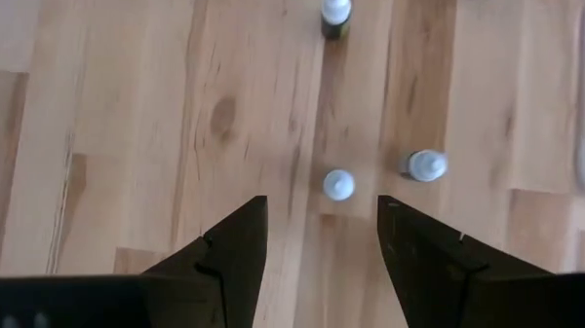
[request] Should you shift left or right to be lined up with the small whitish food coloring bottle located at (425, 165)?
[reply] right
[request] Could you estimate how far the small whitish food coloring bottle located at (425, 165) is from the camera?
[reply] 17.2cm
